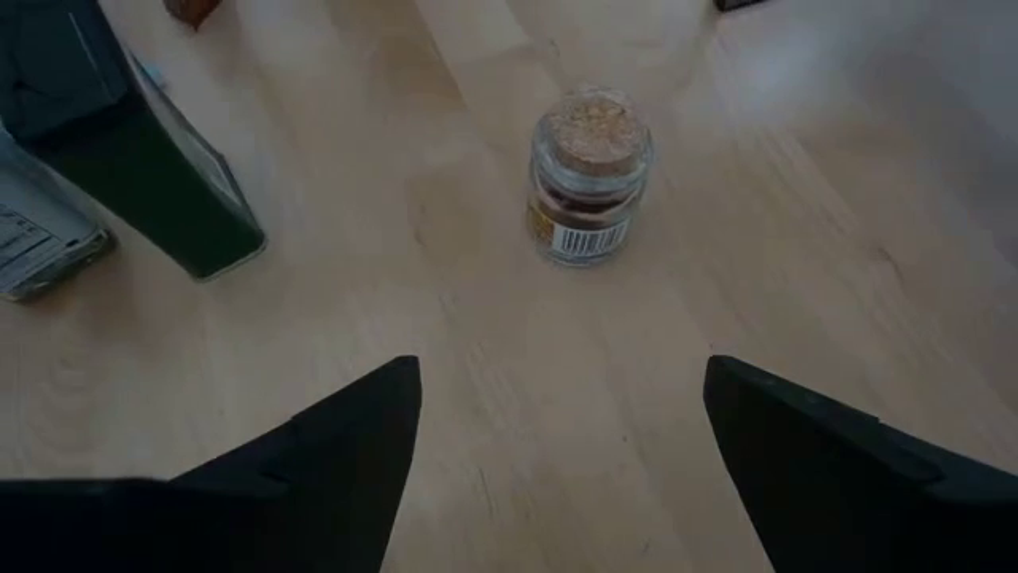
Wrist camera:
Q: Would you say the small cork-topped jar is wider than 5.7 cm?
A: No.
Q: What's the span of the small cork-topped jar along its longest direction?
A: ~6.3 cm.
